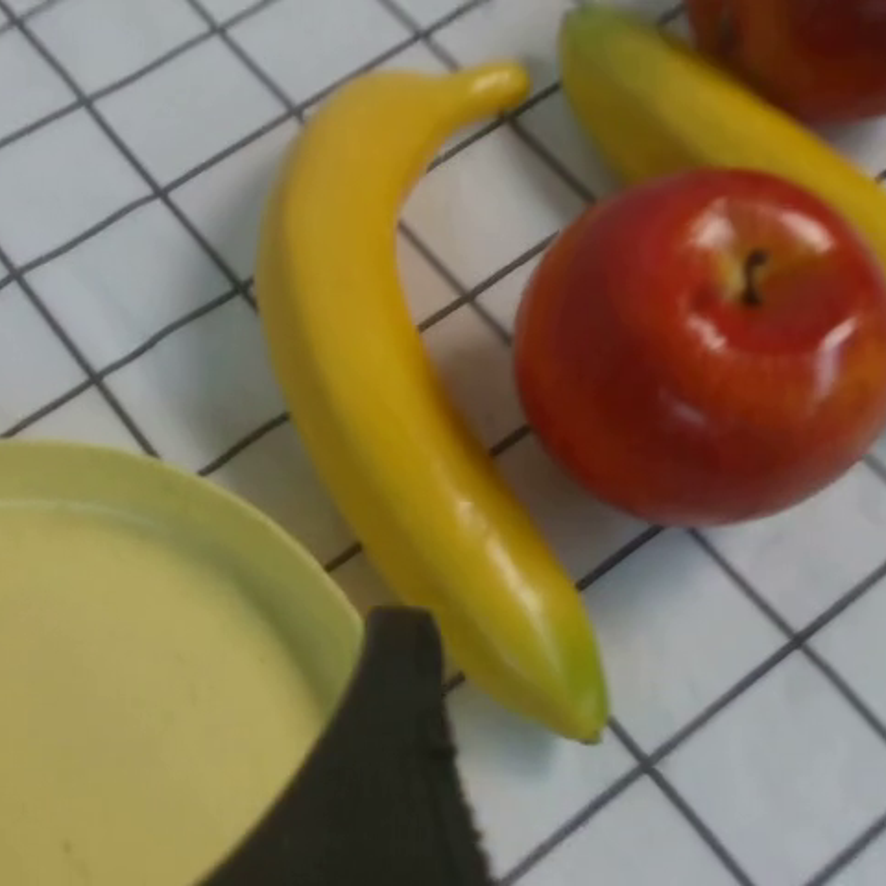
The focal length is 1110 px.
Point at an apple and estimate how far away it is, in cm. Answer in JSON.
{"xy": [711, 331], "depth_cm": 21.6}
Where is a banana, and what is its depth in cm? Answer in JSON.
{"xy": [416, 484], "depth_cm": 24.5}
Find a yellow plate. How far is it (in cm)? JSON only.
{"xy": [30, 663], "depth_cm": 26.7}
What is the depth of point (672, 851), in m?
0.25
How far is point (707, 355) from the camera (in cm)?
21.5
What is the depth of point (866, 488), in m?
0.28
